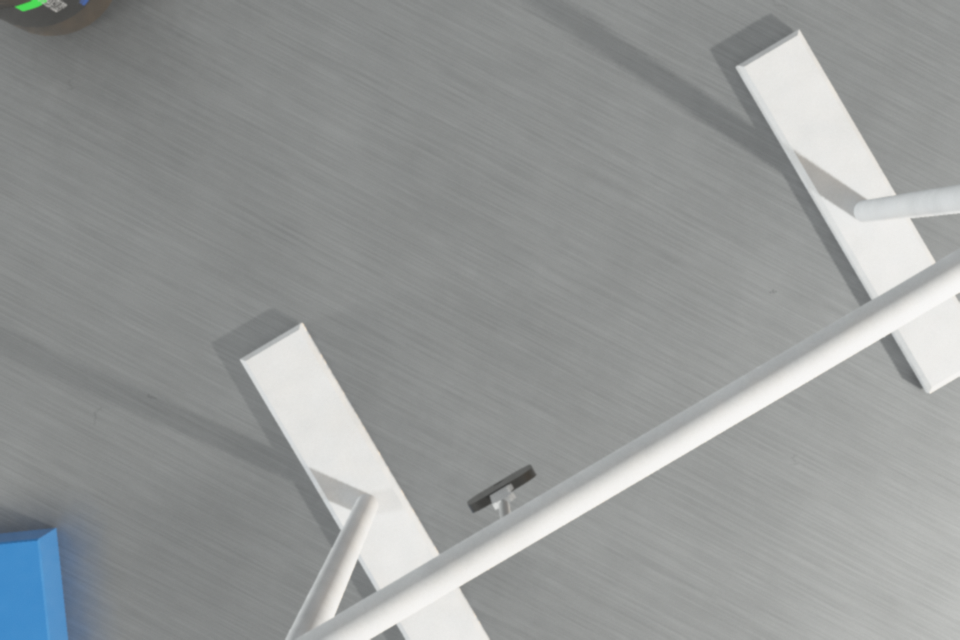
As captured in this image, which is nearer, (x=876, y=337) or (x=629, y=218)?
(x=876, y=337)

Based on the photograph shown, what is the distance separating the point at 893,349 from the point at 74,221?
0.352 m

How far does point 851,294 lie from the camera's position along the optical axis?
1050 millimetres

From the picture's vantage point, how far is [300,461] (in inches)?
41.01

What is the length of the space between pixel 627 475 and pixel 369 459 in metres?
0.423

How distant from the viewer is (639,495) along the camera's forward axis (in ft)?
3.452

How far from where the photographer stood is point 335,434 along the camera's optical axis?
40.93 inches

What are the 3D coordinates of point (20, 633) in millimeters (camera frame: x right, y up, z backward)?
(-188, -128, -1011)

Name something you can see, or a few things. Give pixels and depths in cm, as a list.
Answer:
- key (502, 489): 73.9 cm

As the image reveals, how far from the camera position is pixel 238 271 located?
1.050m

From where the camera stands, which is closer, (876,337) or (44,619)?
(876,337)

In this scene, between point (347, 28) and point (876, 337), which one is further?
point (347, 28)

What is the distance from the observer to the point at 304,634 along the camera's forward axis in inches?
24.83

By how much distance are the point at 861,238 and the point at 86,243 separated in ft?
1.074

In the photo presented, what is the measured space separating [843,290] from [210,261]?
0.883 ft

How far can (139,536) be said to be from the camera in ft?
3.453

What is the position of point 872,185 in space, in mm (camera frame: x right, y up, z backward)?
(165, 56, -1037)

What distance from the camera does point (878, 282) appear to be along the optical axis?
3.407ft
